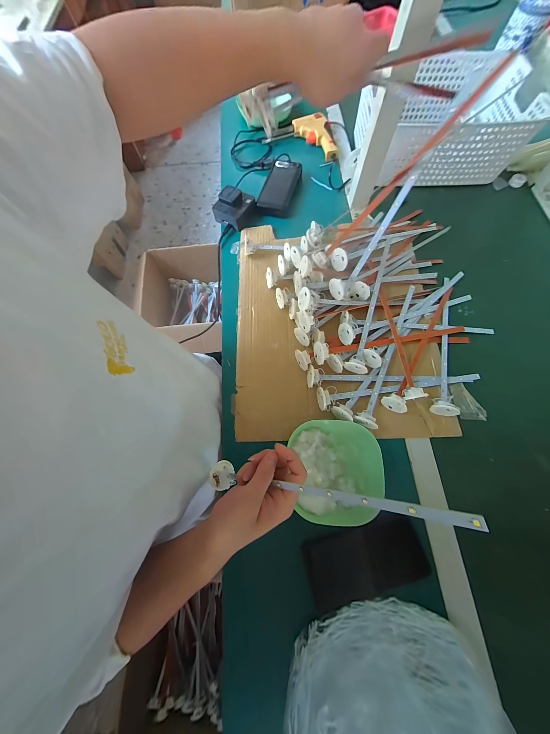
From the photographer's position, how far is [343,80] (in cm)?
27.8

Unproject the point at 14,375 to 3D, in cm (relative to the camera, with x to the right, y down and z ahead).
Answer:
(-16.9, 0.6, 15.0)

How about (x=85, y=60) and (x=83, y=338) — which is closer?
(x=83, y=338)

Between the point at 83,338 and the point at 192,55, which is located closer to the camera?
the point at 83,338

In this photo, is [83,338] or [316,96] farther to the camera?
[316,96]

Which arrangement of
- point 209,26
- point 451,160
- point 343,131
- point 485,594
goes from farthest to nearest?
point 343,131 → point 451,160 → point 485,594 → point 209,26

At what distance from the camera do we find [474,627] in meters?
0.300

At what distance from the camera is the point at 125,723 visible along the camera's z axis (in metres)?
0.723

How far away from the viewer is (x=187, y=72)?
9.66 inches

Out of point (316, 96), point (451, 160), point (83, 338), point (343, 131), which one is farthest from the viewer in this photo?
point (343, 131)

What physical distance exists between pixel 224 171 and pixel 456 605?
0.983 m

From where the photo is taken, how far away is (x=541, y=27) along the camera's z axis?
65.7cm

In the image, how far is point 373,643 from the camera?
0.287 meters

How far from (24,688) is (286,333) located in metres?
0.435

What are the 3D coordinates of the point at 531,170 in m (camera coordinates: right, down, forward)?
(0.632, -0.485, 0.570)

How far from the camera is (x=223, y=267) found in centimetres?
51.4

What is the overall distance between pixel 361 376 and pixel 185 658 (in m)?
1.206

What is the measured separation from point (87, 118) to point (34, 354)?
0.240 m

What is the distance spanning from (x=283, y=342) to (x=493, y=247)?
0.555 meters

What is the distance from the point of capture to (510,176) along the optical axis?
575 mm

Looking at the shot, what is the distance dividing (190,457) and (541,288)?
2.542 ft

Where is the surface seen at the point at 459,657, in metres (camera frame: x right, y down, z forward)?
(0.229, 0.361, 0.287)

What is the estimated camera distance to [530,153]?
0.560m
